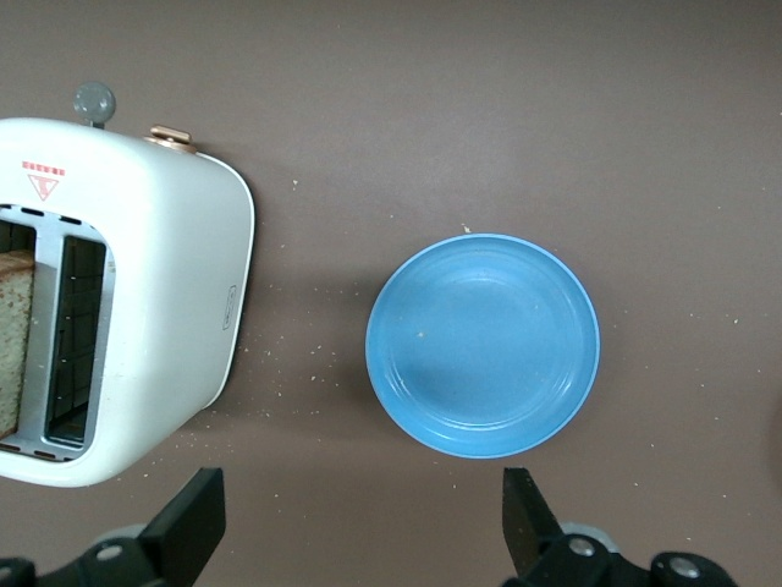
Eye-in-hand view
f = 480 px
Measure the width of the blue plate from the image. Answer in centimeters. 20.0 centimetres
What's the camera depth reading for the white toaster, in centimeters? 28.1 centimetres
